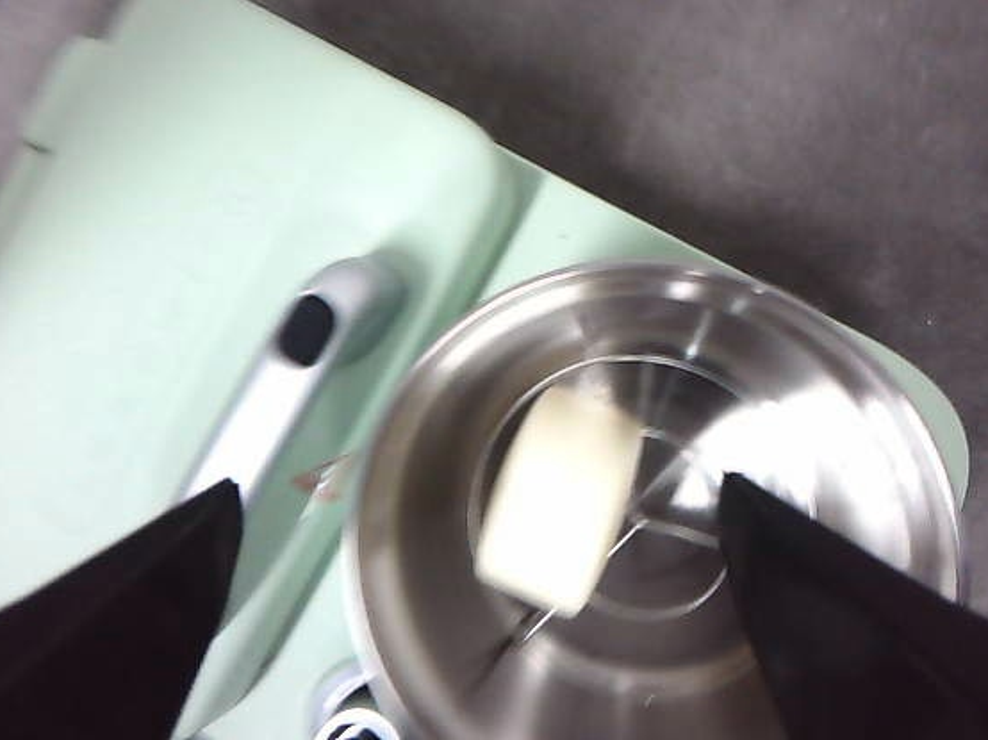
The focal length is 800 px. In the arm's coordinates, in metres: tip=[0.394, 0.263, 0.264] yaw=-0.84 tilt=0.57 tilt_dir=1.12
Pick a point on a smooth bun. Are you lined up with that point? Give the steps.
Smooth bun: pixel (557, 498)
Where the gripper would land: (561, 472)
Gap right in the image: about -0.001 m
Gap up in the image: about -0.006 m
Image right, in the arm's axes = (cos(yaw), sin(yaw)) = (cos(-0.84), sin(-0.84)) = (0.667, -0.745)
Image up, in the arm's axes = (-sin(yaw), cos(yaw)) = (0.745, 0.667)
Move = gap right * image right + gap up * image up = -0.001 * (0.667, -0.745) + (-0.006) * (0.745, 0.667) = (-0.005, -0.003) m
New position = tip + move = (0.394, 0.263) + (-0.005, -0.003) = (0.389, 0.260) m
Distance to move = sqrt((-0.005)^2 + (-0.003)^2) = 0.006 m
Lined up (within 0.02 m)? 0.006 < 0.02, so yes
